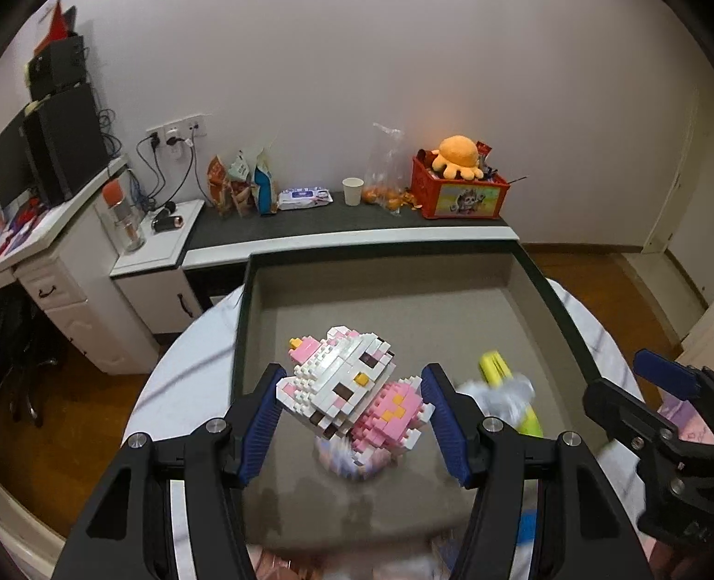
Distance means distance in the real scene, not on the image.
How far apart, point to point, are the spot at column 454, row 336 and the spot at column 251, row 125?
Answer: My estimate is 97.2 cm.
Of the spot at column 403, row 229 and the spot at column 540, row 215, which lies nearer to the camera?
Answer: The spot at column 403, row 229 is closest.
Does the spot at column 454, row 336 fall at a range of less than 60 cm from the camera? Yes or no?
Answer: Yes
